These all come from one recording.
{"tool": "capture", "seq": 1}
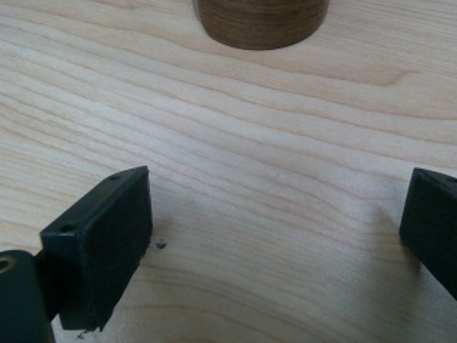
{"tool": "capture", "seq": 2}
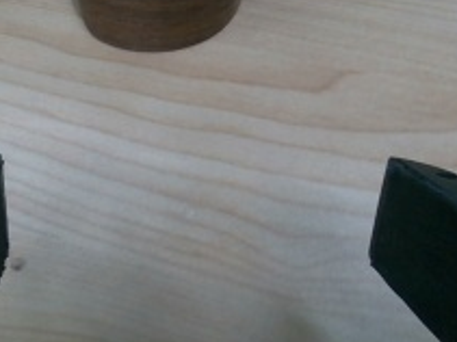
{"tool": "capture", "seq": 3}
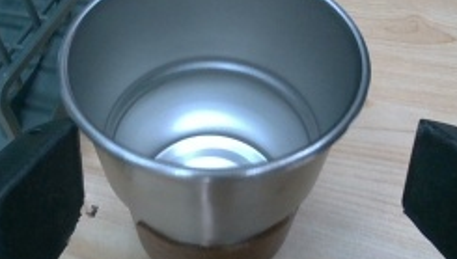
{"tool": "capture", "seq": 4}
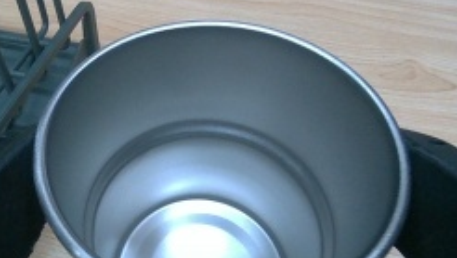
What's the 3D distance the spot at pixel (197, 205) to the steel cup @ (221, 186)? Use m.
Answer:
~0.011 m
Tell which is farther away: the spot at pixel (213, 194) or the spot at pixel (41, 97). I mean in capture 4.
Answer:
the spot at pixel (41, 97)
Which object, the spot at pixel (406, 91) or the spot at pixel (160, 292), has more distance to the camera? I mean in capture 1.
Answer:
the spot at pixel (406, 91)
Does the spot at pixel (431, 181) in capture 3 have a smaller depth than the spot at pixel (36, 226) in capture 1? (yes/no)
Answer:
yes
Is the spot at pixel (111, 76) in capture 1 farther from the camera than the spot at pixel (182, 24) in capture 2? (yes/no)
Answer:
no
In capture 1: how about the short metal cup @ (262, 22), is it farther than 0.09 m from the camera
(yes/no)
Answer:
yes
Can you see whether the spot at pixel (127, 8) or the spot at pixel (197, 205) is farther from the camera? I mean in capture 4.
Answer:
the spot at pixel (127, 8)
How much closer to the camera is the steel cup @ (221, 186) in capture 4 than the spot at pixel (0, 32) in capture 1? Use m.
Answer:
0.020 m
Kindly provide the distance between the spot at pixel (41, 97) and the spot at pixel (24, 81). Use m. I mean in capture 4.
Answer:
~0.039 m
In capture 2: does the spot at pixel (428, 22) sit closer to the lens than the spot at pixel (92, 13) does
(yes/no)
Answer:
no
